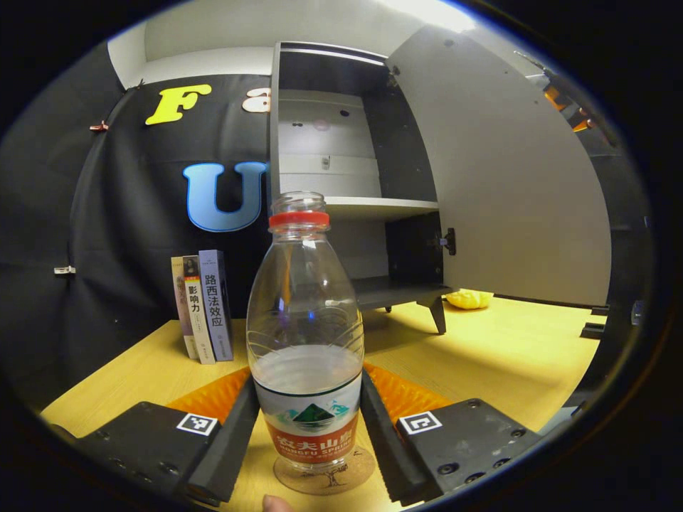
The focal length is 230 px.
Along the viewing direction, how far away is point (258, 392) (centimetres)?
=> 9.7 centimetres
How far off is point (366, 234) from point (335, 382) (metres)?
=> 0.611 metres
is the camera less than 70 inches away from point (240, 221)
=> yes
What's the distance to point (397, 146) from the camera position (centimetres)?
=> 58.9 centimetres
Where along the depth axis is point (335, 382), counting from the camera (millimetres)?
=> 95 millimetres
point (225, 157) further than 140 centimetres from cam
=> no
